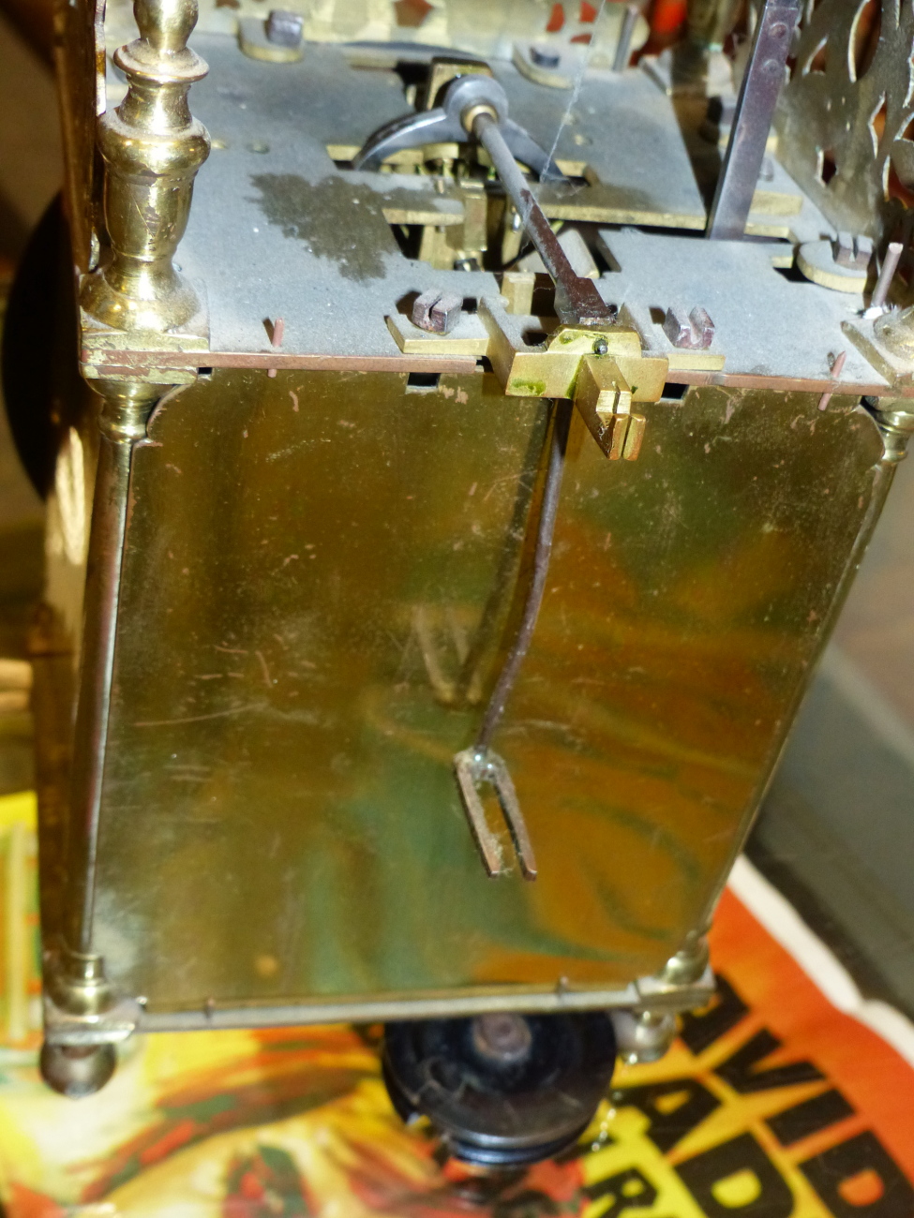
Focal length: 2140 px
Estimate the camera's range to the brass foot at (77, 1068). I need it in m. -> 0.448 meters.
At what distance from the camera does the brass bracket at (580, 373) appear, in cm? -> 35.1 centimeters.
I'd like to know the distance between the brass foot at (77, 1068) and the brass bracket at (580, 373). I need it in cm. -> 19.4 centimeters.
